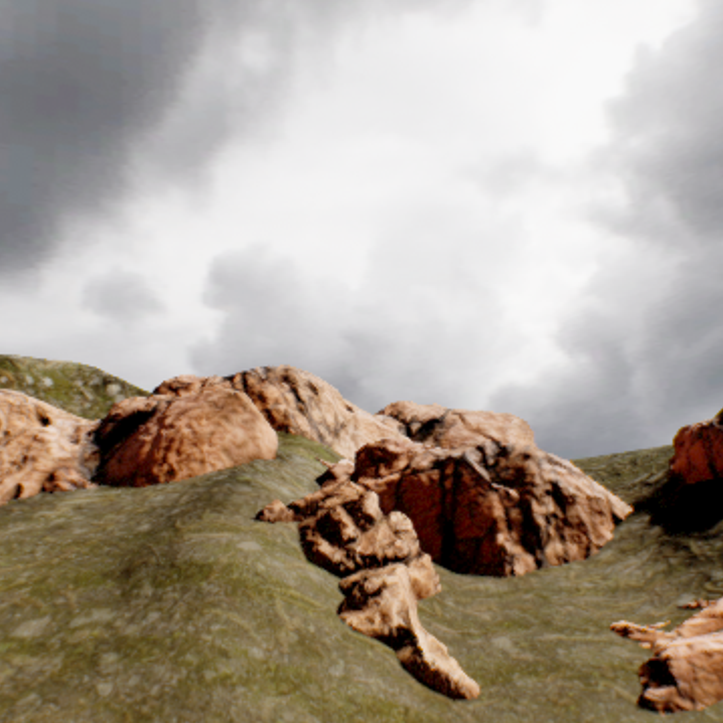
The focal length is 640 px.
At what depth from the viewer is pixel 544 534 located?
26483 millimetres

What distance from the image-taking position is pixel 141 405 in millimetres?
38134

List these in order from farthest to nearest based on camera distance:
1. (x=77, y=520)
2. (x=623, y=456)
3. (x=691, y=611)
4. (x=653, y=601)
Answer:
1. (x=623, y=456)
2. (x=77, y=520)
3. (x=653, y=601)
4. (x=691, y=611)

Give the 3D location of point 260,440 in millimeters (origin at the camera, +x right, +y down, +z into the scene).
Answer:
(-5397, 4300, 34997)

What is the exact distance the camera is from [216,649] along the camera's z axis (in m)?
15.6

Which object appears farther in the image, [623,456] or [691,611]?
[623,456]

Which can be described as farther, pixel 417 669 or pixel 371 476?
pixel 371 476

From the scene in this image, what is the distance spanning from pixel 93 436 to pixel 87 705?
25483 millimetres

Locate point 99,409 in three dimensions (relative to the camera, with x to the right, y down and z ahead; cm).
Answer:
(-2268, 429, 5662)

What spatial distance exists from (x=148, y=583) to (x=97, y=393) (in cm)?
4375

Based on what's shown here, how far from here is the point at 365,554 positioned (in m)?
21.6

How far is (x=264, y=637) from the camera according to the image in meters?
16.2

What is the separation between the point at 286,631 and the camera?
16.6 metres

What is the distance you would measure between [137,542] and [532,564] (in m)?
15.0

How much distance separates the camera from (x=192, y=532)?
21904mm

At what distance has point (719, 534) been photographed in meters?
23.6

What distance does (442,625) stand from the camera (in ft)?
65.1

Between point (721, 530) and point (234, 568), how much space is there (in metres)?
17.8

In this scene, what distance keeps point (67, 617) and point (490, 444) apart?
19.4 metres

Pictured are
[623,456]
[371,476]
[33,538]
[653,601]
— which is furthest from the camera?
[623,456]

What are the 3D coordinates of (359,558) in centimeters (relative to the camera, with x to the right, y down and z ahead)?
(-4, 661, 2152)

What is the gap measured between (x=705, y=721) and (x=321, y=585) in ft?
35.0

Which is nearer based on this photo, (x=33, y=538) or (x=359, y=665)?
(x=359, y=665)
